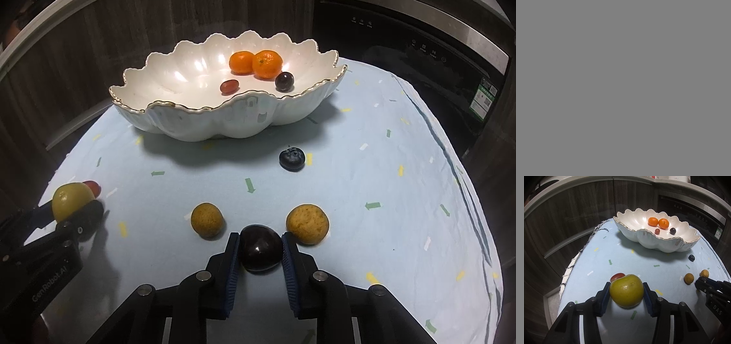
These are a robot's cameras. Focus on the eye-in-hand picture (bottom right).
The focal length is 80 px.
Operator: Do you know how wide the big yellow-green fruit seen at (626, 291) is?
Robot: 4.4 cm
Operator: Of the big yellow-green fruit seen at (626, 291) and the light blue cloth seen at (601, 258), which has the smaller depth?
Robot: the big yellow-green fruit
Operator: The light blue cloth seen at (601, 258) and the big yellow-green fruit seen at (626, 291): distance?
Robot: 12.0 cm
